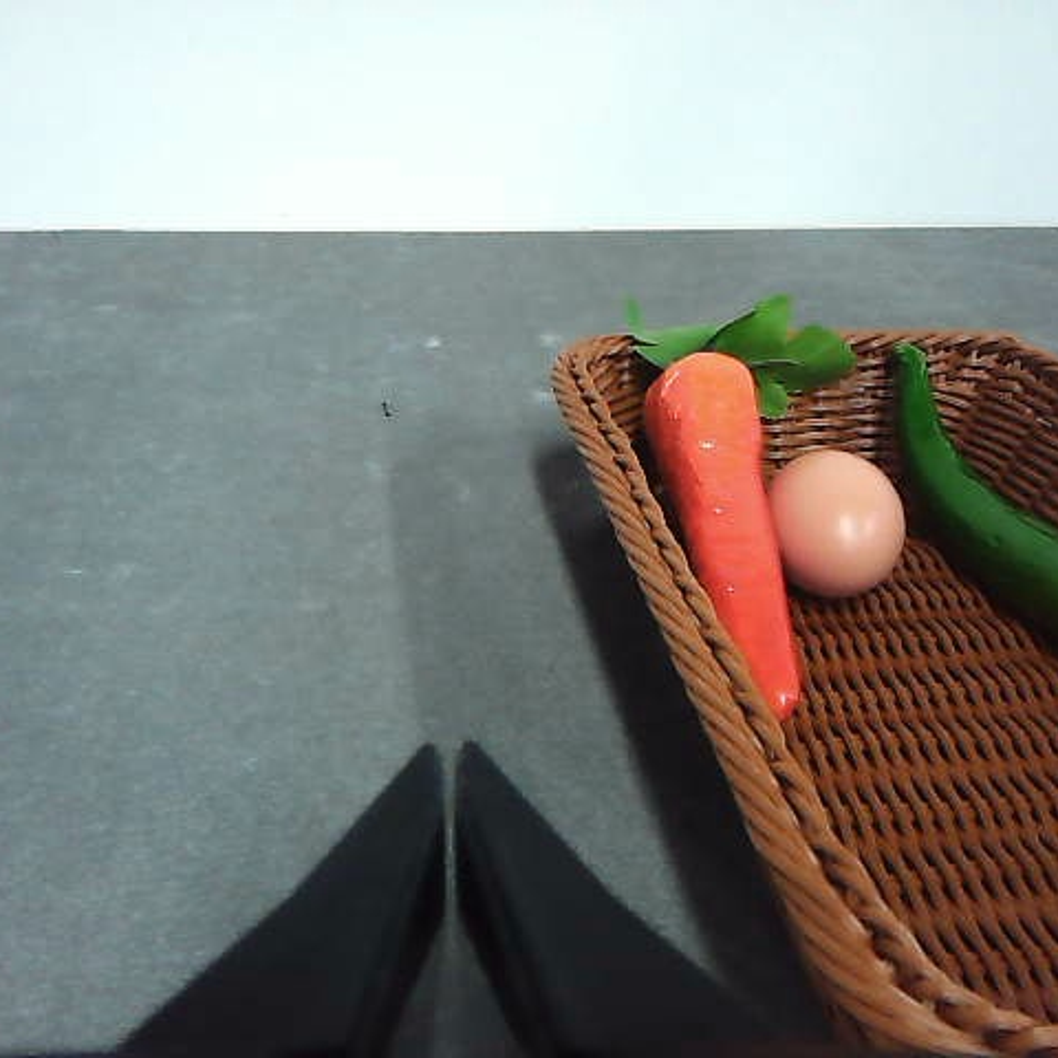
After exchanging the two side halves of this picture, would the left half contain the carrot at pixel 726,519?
Yes

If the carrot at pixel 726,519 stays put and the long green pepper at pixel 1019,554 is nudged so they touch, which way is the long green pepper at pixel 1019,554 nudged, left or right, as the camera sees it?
Left

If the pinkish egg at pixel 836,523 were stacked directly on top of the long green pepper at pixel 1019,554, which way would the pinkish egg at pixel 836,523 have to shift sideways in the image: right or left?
Right

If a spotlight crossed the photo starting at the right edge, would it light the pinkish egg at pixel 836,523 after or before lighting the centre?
Before

